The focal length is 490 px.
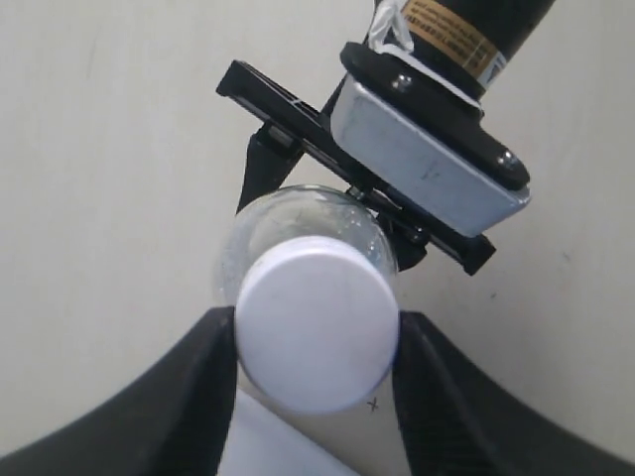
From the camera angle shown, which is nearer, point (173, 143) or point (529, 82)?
point (529, 82)

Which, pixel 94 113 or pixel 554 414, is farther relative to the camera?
pixel 94 113

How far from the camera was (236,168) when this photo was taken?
36.7cm

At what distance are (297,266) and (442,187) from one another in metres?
0.08

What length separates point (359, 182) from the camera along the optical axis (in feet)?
0.76

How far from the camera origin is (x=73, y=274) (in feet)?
1.24

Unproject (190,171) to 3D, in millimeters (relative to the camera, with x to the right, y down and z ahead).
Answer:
(-96, -34, 374)

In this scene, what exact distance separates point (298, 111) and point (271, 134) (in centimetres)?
2.0

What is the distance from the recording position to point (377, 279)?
0.364ft

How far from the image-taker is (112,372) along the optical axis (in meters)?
0.36

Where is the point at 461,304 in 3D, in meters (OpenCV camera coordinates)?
(0.097, 0.059, 0.325)

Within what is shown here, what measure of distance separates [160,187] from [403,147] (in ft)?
0.85

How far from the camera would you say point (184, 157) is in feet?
1.24

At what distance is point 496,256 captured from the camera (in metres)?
0.33

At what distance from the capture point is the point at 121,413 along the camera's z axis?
0.245ft

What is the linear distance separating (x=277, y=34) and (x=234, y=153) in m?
0.10

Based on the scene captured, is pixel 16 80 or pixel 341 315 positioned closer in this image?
pixel 341 315

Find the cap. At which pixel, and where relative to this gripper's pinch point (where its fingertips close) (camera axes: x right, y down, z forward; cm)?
(317, 325), offset (-0.1, -0.7, -1.0)
